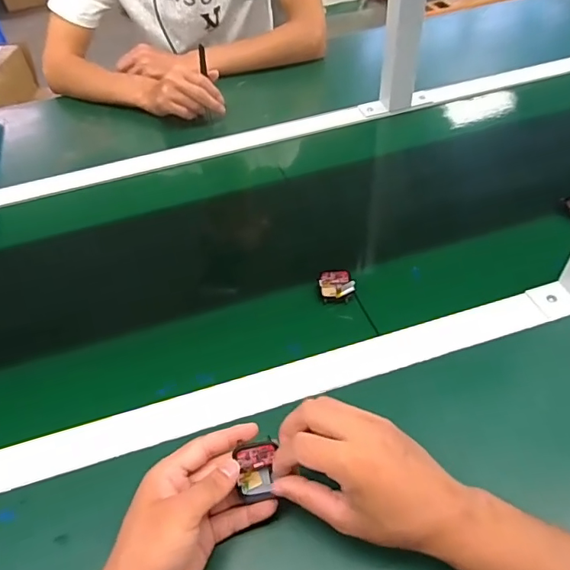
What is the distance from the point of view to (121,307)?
1.320m

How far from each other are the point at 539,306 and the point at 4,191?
28.69 inches

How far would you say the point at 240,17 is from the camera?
93.1cm

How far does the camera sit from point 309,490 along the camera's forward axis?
13.62 inches

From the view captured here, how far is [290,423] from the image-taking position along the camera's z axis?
13.87 inches

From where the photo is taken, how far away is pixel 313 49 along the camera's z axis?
0.922m

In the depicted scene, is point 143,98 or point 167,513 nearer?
point 167,513

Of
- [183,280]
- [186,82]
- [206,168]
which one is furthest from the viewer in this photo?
[183,280]

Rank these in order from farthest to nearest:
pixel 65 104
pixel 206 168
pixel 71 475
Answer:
pixel 206 168, pixel 65 104, pixel 71 475

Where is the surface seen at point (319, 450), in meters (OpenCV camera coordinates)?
(0.022, 0.109, 0.325)

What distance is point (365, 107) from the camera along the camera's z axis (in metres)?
0.798

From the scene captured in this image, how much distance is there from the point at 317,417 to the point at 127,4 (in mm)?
859

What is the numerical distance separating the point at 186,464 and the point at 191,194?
894 mm

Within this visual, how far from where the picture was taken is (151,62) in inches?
33.72

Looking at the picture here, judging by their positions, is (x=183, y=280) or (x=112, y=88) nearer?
(x=112, y=88)

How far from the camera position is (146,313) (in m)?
1.323

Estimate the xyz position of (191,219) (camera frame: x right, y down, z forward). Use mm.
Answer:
(-240, -168, 1240)

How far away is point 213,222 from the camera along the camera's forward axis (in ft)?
4.126

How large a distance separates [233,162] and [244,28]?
12.00 inches

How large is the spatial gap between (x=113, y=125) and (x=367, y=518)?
762 millimetres

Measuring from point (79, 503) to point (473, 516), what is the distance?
304 mm

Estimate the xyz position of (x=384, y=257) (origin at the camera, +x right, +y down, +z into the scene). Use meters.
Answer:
(0.198, -0.055, 0.990)

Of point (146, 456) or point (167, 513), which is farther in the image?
point (146, 456)
